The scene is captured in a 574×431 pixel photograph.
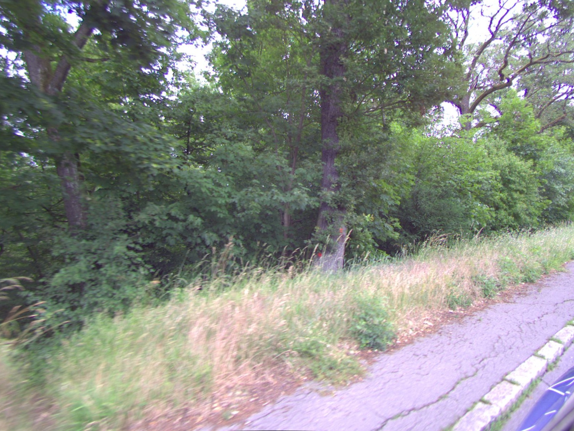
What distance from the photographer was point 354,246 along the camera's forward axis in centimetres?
1026

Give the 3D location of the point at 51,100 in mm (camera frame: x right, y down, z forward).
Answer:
(-2754, -1291, 4047)

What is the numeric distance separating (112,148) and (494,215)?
15622mm

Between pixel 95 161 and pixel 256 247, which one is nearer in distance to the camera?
pixel 95 161

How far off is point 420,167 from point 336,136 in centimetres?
737

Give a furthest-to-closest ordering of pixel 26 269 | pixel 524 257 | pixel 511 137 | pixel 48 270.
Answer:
pixel 511 137 > pixel 26 269 > pixel 524 257 > pixel 48 270

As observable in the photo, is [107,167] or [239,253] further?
[239,253]

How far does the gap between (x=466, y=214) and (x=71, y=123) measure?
43.5ft

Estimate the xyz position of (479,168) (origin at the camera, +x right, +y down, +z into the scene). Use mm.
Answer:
(8087, -1896, 15290)

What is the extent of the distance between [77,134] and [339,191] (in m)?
5.73

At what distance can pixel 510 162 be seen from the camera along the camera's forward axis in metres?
15.2

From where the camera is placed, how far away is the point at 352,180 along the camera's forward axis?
895 centimetres

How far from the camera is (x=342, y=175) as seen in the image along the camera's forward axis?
8.84 meters

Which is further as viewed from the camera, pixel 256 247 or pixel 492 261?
pixel 256 247

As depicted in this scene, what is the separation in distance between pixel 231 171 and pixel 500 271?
6.07m

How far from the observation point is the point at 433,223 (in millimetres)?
12206

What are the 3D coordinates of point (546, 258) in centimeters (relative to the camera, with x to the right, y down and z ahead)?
(631, 100, 891)

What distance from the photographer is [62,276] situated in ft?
17.9

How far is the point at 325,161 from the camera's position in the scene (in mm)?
8499

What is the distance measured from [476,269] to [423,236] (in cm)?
627

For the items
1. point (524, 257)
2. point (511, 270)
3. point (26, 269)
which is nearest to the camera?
point (511, 270)

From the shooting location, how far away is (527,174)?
51.2ft

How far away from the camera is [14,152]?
496 cm
